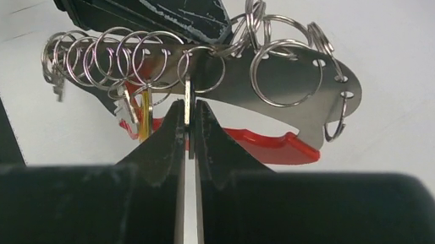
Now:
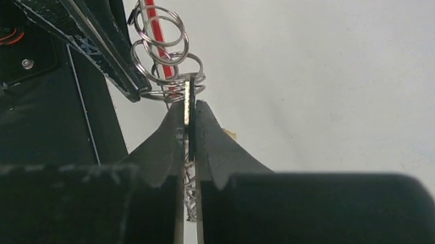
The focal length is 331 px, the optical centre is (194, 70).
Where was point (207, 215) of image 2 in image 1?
on the gripper
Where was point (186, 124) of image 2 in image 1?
on the gripper
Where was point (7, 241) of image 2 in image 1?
on the gripper
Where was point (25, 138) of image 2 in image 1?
out of view
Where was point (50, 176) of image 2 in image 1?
on the gripper
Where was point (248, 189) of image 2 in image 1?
on the gripper
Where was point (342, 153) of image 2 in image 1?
hidden
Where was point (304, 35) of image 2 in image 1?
hidden
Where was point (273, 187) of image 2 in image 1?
on the gripper
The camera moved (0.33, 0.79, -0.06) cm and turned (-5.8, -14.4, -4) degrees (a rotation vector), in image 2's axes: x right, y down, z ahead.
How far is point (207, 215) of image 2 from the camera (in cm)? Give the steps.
Same point in image 1: it moves with the camera, so can't triangulate
Depth ≈ 4.9 cm
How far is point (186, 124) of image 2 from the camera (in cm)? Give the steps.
Same point in image 1: it moves with the camera, so can't triangulate
Depth ≈ 11.4 cm
